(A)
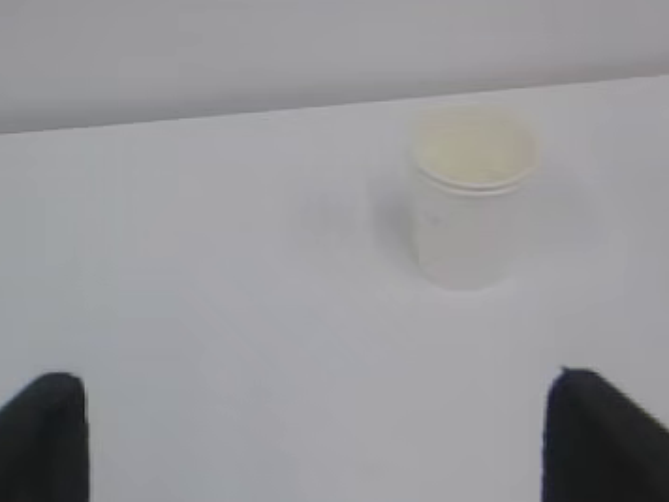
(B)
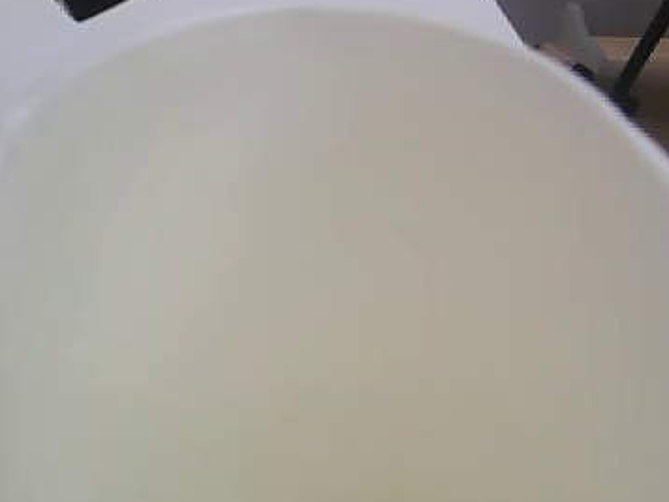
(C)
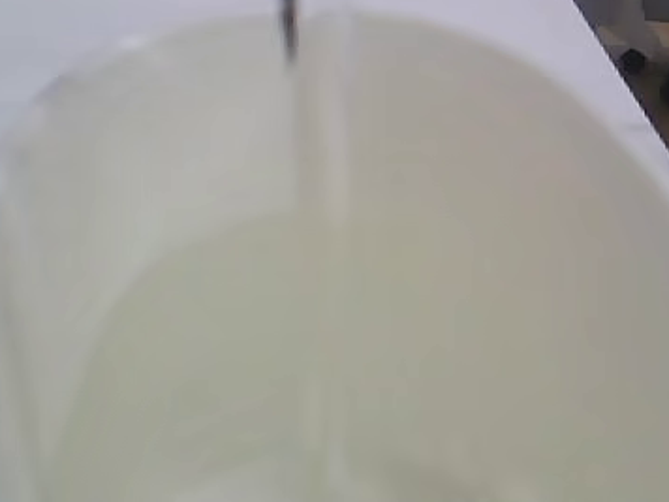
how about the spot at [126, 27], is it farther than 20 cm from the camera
Yep.
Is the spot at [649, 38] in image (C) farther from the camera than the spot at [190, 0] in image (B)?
Yep.
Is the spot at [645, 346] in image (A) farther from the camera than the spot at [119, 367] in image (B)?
Yep.
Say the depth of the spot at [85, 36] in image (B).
Approximately 50.2 cm.
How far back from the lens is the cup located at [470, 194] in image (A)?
Approximately 47.0 cm.
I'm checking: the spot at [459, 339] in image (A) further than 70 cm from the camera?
Nope.
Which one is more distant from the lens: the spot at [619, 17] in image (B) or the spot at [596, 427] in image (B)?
The spot at [619, 17] in image (B).
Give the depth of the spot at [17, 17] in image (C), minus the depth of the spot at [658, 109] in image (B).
-168.7 cm.
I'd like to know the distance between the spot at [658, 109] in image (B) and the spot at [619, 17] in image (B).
Approximately 27.3 cm.
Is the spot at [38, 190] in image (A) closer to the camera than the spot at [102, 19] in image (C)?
Nope.
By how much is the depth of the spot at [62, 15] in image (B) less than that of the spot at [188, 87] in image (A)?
14.0 cm.
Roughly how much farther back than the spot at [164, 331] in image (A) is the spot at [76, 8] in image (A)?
Approximately 9.2 cm.
